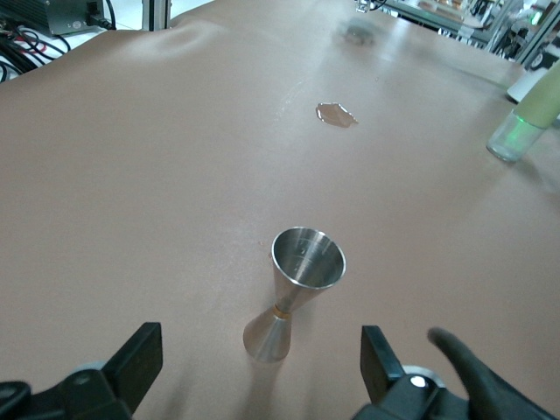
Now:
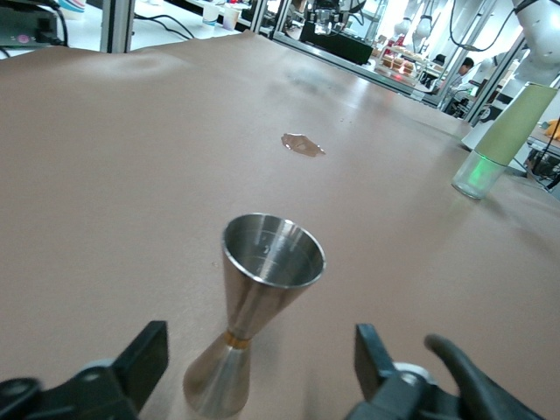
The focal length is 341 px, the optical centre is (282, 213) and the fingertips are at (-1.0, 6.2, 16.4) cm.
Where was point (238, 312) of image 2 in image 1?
[282, 294]
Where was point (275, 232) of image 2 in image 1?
[310, 239]
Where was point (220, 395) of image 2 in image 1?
[270, 347]
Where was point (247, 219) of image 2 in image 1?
[288, 232]
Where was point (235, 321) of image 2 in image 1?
[280, 300]
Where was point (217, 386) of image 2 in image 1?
[267, 341]
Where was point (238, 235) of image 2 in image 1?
[283, 243]
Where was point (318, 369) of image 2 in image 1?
[344, 329]
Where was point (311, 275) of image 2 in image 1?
[335, 276]
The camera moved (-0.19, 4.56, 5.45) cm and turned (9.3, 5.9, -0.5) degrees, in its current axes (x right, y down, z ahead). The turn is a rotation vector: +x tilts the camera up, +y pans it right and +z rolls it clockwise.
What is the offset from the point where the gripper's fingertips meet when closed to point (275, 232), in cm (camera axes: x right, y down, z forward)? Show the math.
In image 1: (310, 239)
Lens distortion: small
Corrected for the turn = (310, 239) rotated by (-9.3, -5.9, 0.5) degrees = (275, 296)
Shift in y = 296 - 232 = 64 px
Pixels from centre = 296 - 213 = 83 px
Depth = (focal length * move down - pixels from centre * move ahead) / shift = (341 * 4.56 - 83 * 5.45) / 64 = (1554.96 - 452.35) / 64 = 1102.61 / 64 = 17.2 cm
Right of the camera = (x - centre x) * depth / focal length = (275 - 282) * 17.2 / 341 = -0.4 cm
Down from the camera = (y - centre y) * depth / focal length = (232 - 213) * 17.2 / 341 = 1.0 cm
Offset = (right, down, depth) - fingertips = (-0.4, 1.0, 17.2) - (-1.0, 6.2, 16.4) = (0.6, -5.2, 0.8) cm
Between the fingers? no
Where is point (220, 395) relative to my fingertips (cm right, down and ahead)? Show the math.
In image 1: (270, 347)
Lens distortion: small
Corrected for the turn = (270, 347) rotated by (-9.3, -5.9, 0.5) degrees = (230, 417)
Shift in y = 417 - 395 = 22 px
Pixels from centre = 417 - 213 = 204 px
Depth = (focal length * move down - pixels from centre * move ahead) / shift = (341 * 4.56 - 204 * 5.45) / 22 = (1554.96 - 1111.8) / 22 = 443.16 / 22 = 20.1 cm
Right of the camera = (x - centre x) * depth / focal length = (220 - 282) * 20.1 / 341 = -3.7 cm
Down from the camera = (y - centre y) * depth / focal length = (395 - 213) * 20.1 / 341 = 10.7 cm
Offset = (right, down, depth) - fingertips = (-3.7, 10.7, 20.1) - (-1.0, 6.2, 16.4) = (-2.7, 4.5, 3.7) cm
Between the fingers? no
